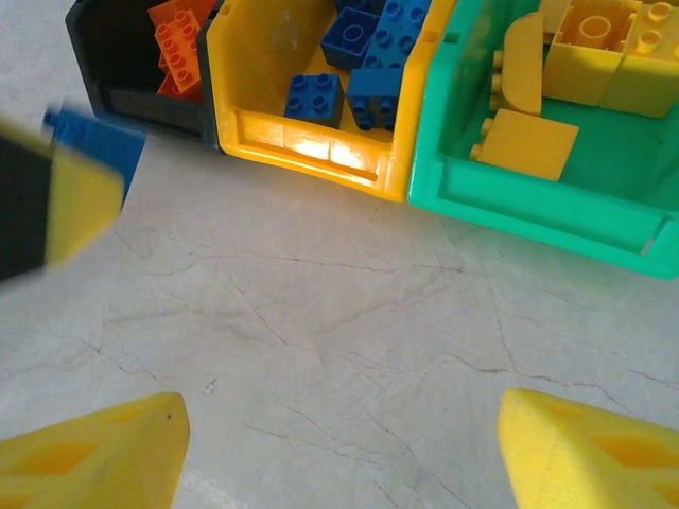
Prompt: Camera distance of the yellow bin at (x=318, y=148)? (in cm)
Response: 22.4

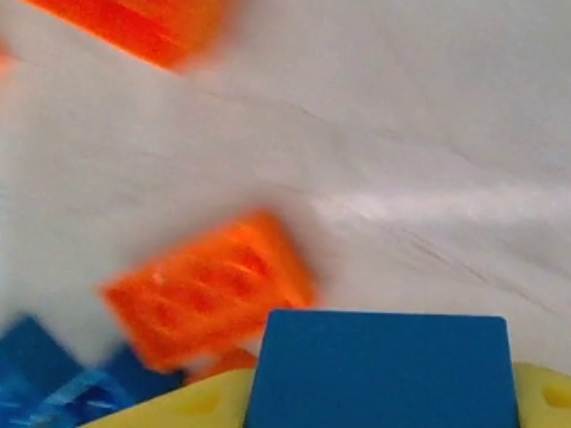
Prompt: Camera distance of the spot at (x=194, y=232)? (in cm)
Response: 20.3

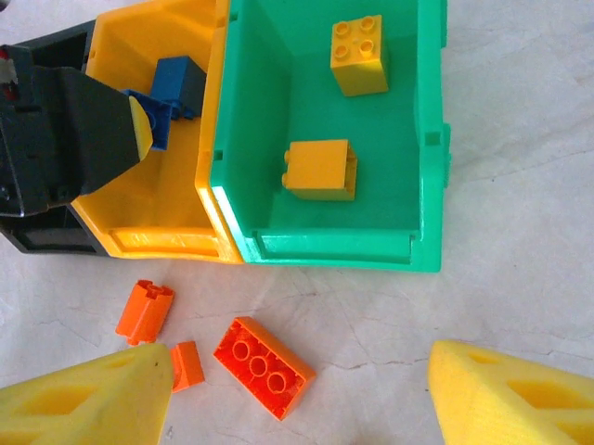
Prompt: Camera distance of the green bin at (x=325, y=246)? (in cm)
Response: 21.3

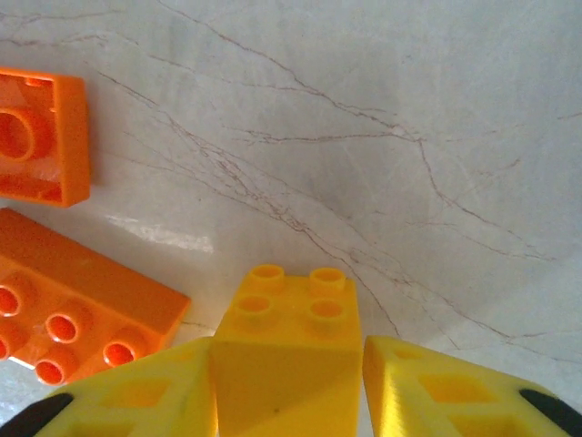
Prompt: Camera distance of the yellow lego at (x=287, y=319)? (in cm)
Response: 8.6

